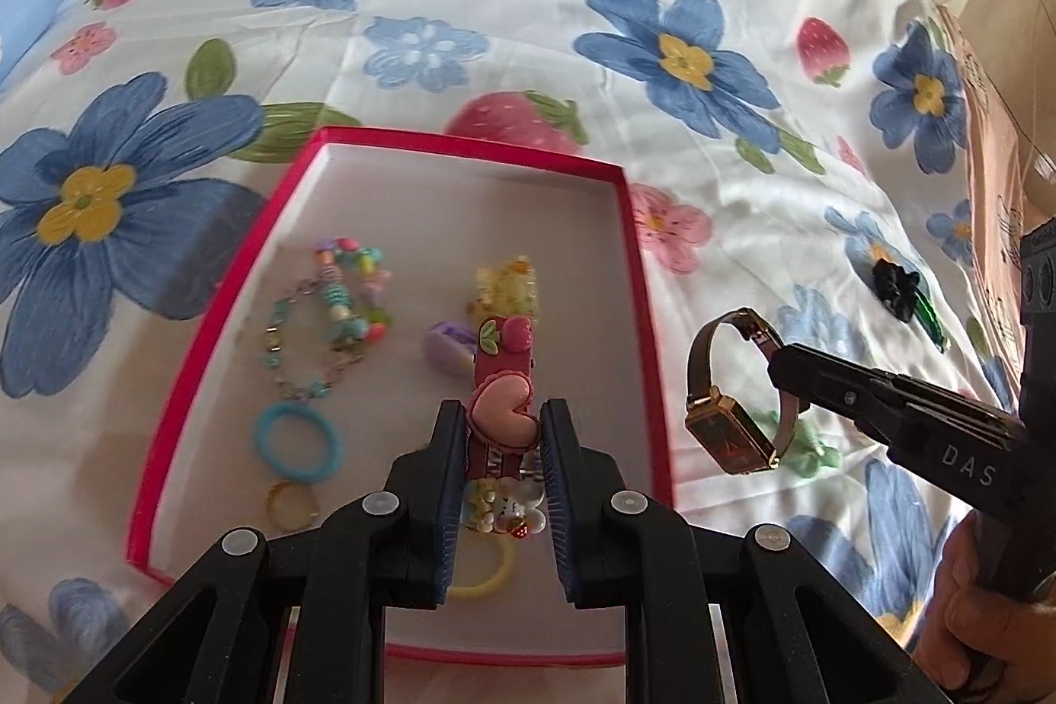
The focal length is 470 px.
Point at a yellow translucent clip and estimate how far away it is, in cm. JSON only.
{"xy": [507, 281], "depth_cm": 23.4}
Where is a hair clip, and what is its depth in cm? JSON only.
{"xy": [499, 403], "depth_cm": 11.8}
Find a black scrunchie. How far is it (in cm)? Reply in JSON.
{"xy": [894, 286], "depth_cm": 33.1}
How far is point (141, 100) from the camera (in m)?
0.27
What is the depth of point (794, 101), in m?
0.52
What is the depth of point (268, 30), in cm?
33.1
